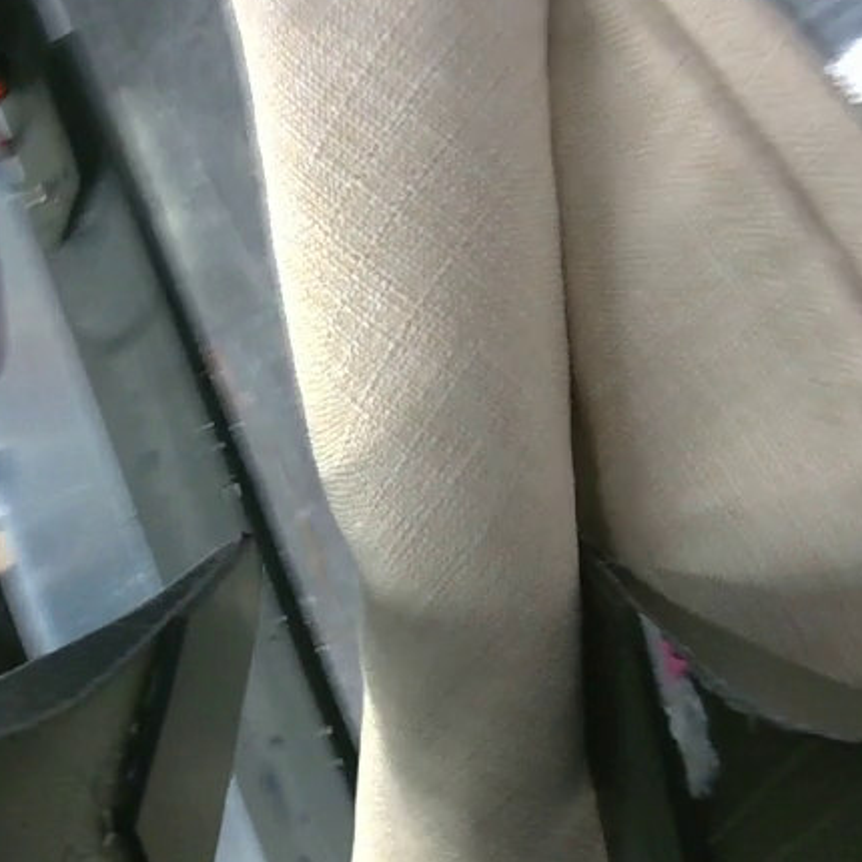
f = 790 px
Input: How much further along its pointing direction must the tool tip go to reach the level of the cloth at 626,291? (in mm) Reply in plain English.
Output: Roughly 22 millimeters ahead of the tips.
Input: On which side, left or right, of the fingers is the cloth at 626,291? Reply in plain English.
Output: Right.
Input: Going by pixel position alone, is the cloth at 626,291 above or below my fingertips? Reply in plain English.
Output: The cloth at 626,291 appears above the fingertips in the image.
